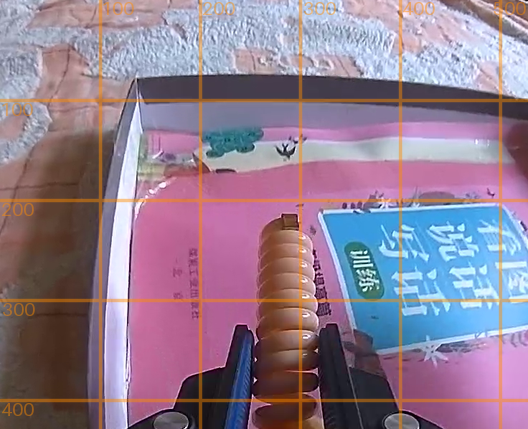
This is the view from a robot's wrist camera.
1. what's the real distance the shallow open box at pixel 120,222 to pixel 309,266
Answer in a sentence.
A string stretched from the shallow open box at pixel 120,222 to pixel 309,266 would measure 9.7 cm.
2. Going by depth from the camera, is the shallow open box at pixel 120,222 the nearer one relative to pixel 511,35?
yes
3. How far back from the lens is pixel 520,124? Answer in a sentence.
Measured from the camera, pixel 520,124 is 29.3 cm away.
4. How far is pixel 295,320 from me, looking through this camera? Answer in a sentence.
The depth of pixel 295,320 is 11.4 cm.
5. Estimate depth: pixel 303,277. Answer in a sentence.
Measured from the camera, pixel 303,277 is 12.6 cm away.
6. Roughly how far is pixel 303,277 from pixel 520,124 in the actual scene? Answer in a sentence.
Going straight from pixel 303,277 to pixel 520,124 covers 26.4 cm.
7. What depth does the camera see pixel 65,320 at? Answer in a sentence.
Along the camera's viewing axis, pixel 65,320 is 17.4 cm out.
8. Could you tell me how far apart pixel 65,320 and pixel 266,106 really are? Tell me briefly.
Straight-line distance, pixel 65,320 to pixel 266,106: 16.8 cm.
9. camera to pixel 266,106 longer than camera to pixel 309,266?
yes
